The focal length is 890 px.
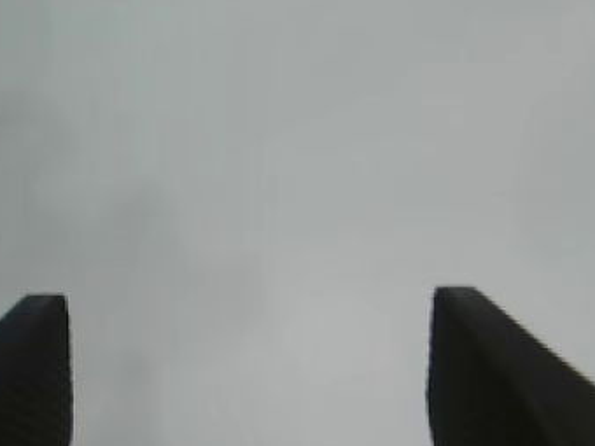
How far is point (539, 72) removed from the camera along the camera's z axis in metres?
0.47

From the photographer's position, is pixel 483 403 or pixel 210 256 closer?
pixel 483 403

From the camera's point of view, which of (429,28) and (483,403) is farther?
(429,28)

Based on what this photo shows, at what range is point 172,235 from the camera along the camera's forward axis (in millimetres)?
402

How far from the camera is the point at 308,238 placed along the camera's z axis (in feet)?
1.33

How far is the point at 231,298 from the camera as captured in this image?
1.265ft

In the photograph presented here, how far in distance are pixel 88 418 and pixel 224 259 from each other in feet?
0.29

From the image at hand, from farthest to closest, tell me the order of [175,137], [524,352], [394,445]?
[175,137] → [394,445] → [524,352]

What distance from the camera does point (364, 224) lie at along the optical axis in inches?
16.16

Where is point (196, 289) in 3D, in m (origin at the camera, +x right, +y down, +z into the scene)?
(-0.043, 0.028, 0.387)

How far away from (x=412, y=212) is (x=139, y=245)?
0.408 ft

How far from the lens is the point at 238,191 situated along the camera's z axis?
1.372 feet

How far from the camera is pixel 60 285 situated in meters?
0.39

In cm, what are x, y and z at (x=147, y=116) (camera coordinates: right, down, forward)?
(-7.5, -5.3, 44.3)

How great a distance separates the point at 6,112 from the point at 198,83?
0.10 metres

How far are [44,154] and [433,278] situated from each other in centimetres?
19.1

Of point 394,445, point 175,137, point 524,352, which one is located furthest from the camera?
point 175,137

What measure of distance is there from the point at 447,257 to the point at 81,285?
0.16 meters

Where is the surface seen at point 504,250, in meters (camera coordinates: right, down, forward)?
(0.090, 0.012, 0.405)

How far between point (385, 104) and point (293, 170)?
6.4 cm

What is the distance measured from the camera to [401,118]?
448 mm

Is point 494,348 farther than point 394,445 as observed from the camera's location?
No

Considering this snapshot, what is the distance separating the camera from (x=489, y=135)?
44.3cm
